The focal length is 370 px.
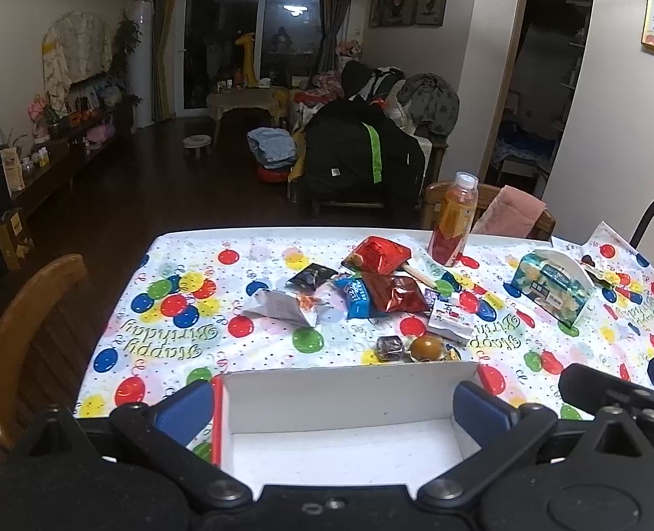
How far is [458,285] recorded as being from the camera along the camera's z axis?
0.65m

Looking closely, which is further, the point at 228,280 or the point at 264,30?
the point at 264,30

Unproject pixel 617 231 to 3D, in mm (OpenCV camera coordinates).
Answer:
(943, -136, 931)

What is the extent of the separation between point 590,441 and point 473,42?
2.38m

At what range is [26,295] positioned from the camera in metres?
0.49

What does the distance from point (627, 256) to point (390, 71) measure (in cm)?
267.1

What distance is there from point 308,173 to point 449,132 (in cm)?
91.2

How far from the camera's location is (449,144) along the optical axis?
86.46 inches

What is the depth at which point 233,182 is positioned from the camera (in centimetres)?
267.2

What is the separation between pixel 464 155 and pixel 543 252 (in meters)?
1.83

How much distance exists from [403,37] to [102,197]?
280.9 cm

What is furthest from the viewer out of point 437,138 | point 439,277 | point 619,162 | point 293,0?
point 293,0

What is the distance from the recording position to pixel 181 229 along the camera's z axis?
6.844 ft

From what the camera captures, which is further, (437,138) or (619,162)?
(437,138)

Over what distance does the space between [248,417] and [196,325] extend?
0.663ft

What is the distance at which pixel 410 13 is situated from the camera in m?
2.55

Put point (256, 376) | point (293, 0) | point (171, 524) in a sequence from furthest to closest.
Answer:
point (293, 0) → point (256, 376) → point (171, 524)

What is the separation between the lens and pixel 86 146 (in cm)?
277.5

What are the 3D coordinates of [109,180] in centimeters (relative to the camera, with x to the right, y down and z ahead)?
(-182.4, -75.2, 266.7)

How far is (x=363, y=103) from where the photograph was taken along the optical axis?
2116mm

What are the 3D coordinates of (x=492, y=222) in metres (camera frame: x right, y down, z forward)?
(0.522, -0.143, 1.084)

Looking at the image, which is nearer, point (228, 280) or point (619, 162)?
point (228, 280)

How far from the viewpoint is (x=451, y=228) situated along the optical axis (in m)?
0.67
